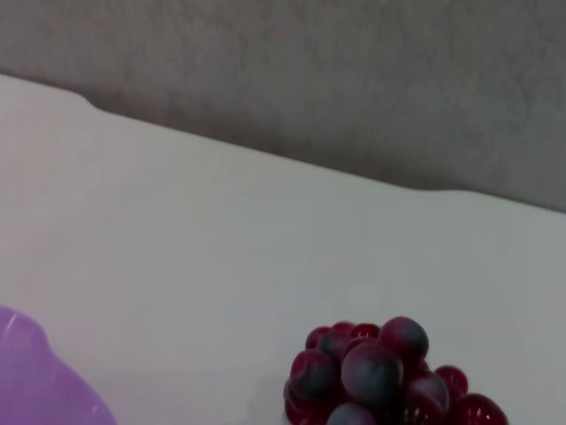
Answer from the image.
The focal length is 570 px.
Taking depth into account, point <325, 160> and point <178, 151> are 14 cm apart.
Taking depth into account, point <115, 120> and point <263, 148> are 14 cm apart.
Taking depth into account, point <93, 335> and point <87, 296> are 3 cm apart.
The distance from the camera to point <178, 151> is 51 cm.
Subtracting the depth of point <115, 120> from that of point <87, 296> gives -22 cm.
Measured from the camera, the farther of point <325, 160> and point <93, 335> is point <325, 160>.
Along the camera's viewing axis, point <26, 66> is 62 cm out.
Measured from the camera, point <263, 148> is 56 cm away.
